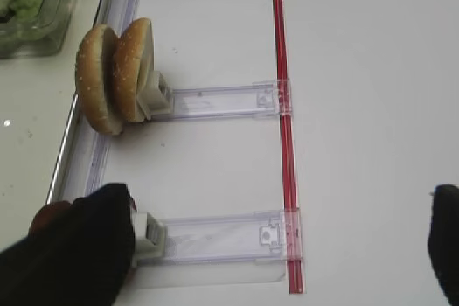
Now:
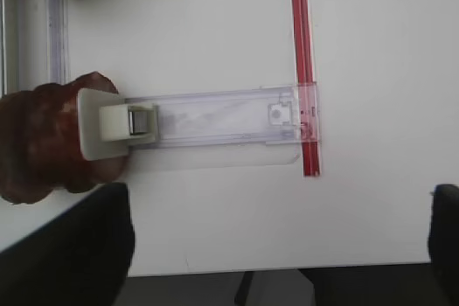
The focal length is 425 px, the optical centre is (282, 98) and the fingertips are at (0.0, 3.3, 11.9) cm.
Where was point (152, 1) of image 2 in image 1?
[175, 148]
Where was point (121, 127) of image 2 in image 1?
[141, 228]
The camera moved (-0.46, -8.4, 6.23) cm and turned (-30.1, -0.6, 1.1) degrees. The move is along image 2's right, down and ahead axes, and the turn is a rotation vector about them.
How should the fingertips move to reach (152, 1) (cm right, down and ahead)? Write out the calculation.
In image 1: (175, 148)
Lens distortion: small
With the camera's turn undone = (175, 148) rotated by (30.1, 0.6, -1.1) degrees = (170, -83)
Parallax in y = -83 − 1 = -84 px
Pixels from centre = -83 − 98 = -181 px
Depth = (focal length × move down − pixels from centre × move ahead) ÷ parallax = (425 × (-8.4) − (-181) × 6.23) ÷ (-84) = (-3570 − (-1127.63)) ÷ (-84) = -2442.37 ÷ (-84) = 29.1 cm
Right of the camera = (x − centre x) × depth ÷ focal length = (152 − 282) × 29.1 ÷ 425 = -8.9 cm
Down from the camera = (y − centre y) × depth ÷ focal length = (1 − 98) × 29.1 ÷ 425 = -6.6 cm
From the fingertips = (right, down, depth) − fingertips = (-8.9, -6.6, 29.1) − (0.0, 3.3, 11.9) = (-8.9, -9.9, 17.2) cm
Between the fingers? no
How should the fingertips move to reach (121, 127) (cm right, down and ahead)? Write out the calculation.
In image 1: (141, 228)
Lens distortion: small
With the camera's turn undone = (141, 228) rotated by (30.1, 0.6, -1.1) degrees = (149, 2)
Parallax in y = 2 − 127 = -125 px
Pixels from centre = 2 − 98 = -96 px
Depth = (focal length × move down − pixels from centre × move ahead) ÷ parallax = (425 × (-8.4) − (-96) × 6.23) ÷ (-125) = (-3570 − (-598.08)) ÷ (-125) = -2971.92 ÷ (-125) = 23.8 cm
Right of the camera = (x − centre x) × depth ÷ focal length = (121 − 282) × 23.8 ÷ 425 = -9.0 cm
Down from the camera = (y − centre y) × depth ÷ focal length = (127 − 98) × 23.8 ÷ 425 = 1.6 cm
From the fingertips = (right, down, depth) − fingertips = (-9.0, 1.6, 23.8) − (0.0, 3.3, 11.9) = (-9.0, -1.7, 11.9) cm
Between the fingers? no
